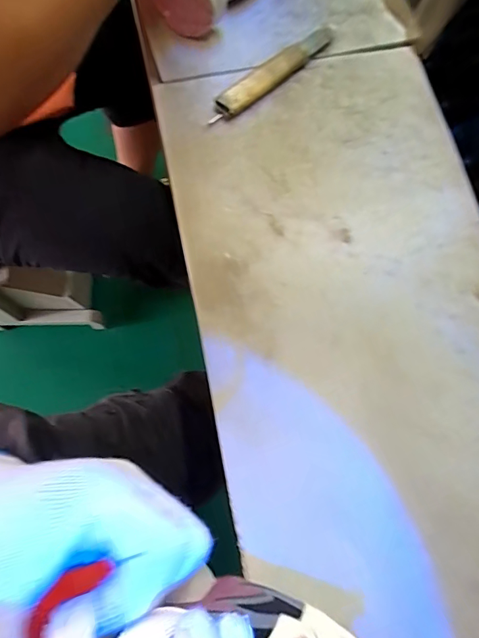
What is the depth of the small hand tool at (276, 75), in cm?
46.2
